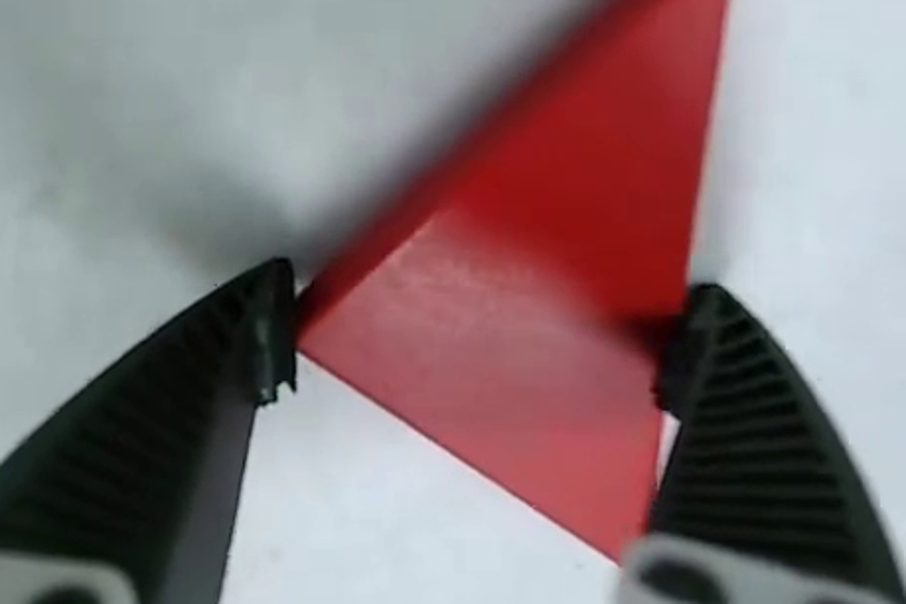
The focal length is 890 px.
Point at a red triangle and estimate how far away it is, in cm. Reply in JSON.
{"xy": [490, 301], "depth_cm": 12.5}
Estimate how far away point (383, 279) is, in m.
0.123
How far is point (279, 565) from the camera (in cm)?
15.1
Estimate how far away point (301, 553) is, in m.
0.149
